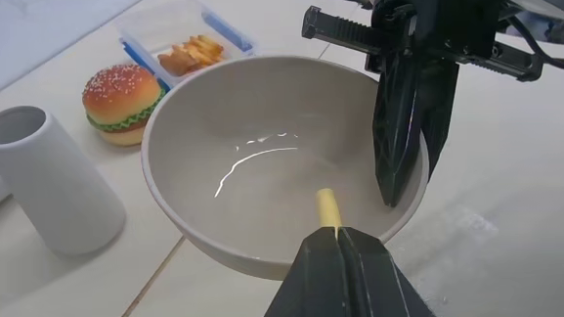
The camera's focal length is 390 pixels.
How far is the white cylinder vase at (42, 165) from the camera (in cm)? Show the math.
Real size ≈ 12.8 cm
Opposite edges: (4, 111), (100, 247)
Apparent size = √((100 - 4)² + (247 - 111)²) = 166 px
Depth = focal length · real size / apparent size = 390 · 12.8 / 166 = 30.1 cm
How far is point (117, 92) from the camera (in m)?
0.38
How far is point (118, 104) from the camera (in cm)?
38.5
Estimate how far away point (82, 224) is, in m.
0.32
